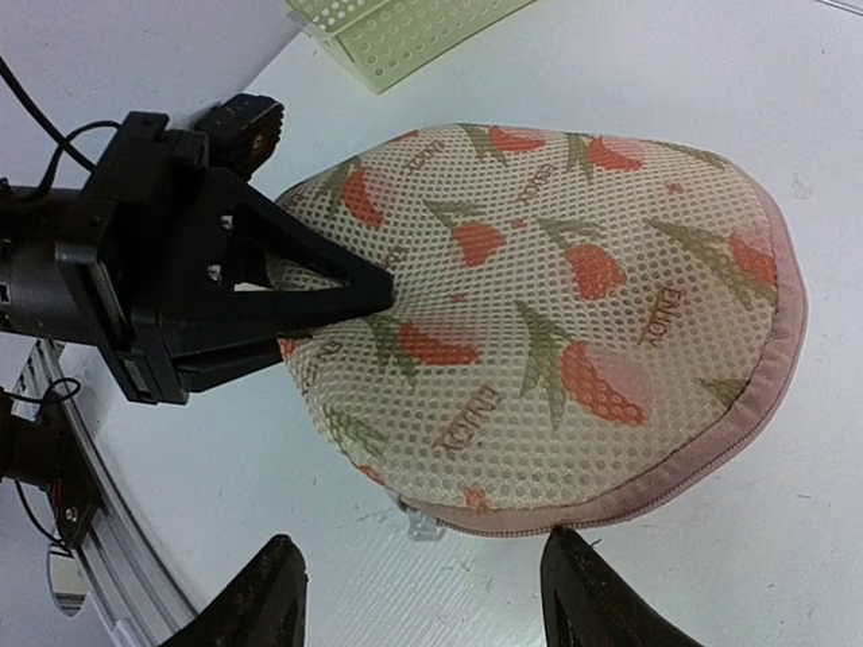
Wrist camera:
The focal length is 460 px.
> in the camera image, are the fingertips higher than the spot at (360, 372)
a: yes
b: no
b
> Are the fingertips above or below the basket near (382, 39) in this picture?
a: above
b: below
b
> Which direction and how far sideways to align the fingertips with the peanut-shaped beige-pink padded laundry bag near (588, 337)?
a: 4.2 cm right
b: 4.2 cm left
a
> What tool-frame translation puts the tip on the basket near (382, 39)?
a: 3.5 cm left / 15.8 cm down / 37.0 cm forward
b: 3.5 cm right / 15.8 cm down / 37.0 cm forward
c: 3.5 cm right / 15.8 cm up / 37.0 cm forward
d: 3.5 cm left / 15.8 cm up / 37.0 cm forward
d
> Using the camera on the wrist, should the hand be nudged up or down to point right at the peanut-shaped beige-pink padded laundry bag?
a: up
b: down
a
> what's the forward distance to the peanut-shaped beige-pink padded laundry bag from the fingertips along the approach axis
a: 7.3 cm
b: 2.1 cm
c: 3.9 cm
c
